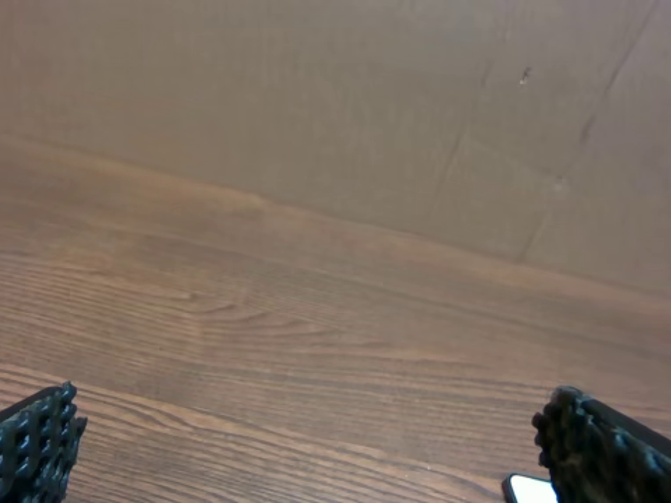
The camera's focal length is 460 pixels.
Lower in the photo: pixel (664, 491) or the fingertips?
pixel (664, 491)
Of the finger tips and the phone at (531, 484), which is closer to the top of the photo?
the finger tips
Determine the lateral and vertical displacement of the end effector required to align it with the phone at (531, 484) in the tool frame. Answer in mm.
right: 158 millimetres; down: 197 millimetres
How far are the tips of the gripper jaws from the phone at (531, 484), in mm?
283 millimetres
